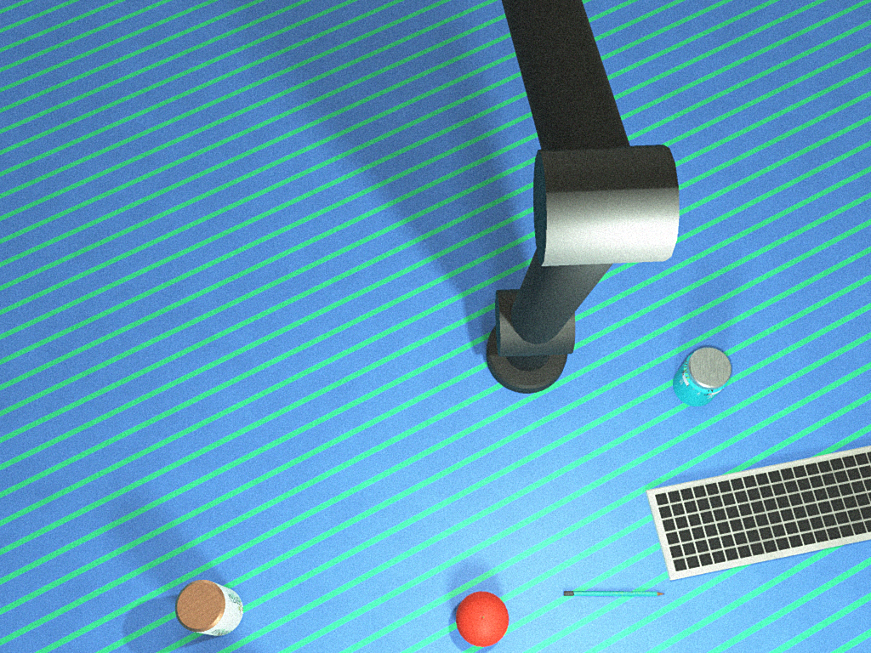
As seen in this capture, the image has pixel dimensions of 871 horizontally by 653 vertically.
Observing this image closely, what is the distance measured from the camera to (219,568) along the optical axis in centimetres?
137.2

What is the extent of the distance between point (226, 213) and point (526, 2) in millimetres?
833

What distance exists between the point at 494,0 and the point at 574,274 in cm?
99.7

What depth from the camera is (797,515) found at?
1.371 metres

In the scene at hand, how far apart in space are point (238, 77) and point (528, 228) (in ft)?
1.892

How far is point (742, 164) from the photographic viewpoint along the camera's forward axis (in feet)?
5.217

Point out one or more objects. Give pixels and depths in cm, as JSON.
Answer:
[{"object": "jar", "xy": [702, 377], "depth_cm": 136.0}, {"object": "can", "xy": [208, 608], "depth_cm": 123.5}]

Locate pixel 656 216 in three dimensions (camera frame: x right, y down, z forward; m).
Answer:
(0.170, -0.085, 0.733)

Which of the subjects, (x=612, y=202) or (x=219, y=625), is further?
(x=219, y=625)

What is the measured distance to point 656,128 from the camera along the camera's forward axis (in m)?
1.616

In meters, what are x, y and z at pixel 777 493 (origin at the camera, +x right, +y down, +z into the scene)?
(0.498, 0.243, 1.383)

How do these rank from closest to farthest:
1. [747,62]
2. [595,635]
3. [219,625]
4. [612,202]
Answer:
[612,202] → [219,625] → [595,635] → [747,62]

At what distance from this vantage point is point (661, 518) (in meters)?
1.375

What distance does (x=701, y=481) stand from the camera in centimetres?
139.3

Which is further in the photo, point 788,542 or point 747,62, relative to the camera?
point 747,62

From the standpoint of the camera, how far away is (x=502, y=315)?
4.235 feet

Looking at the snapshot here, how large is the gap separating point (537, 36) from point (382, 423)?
0.746 metres

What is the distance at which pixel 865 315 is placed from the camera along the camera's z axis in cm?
149.5
